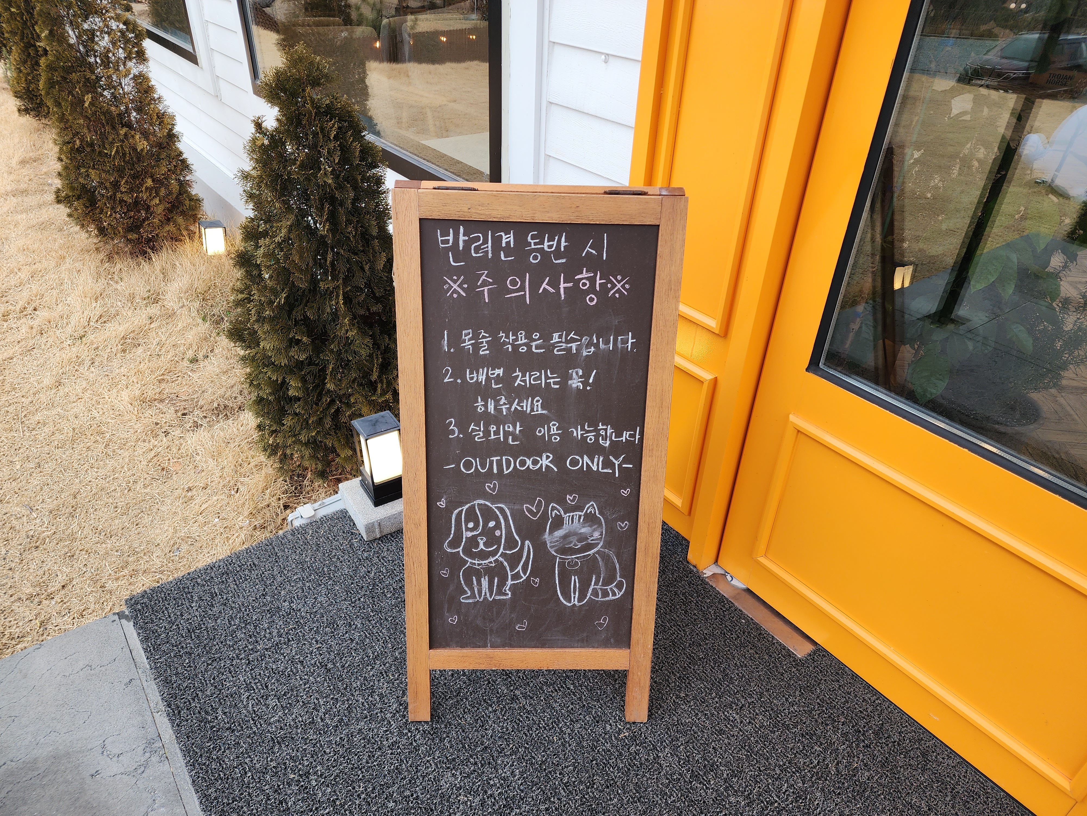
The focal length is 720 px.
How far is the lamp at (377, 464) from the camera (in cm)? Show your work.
Opposite edges: (374, 414), (388, 502)
Actual span ≈ 24.8 cm
Apparent span = √((388 − 374)² + (502 − 414)²) = 89 px
Distance from the camera = focal length × actual span ÷ apparent span = 720 × 24.8 ÷ 89 = 200.6 cm
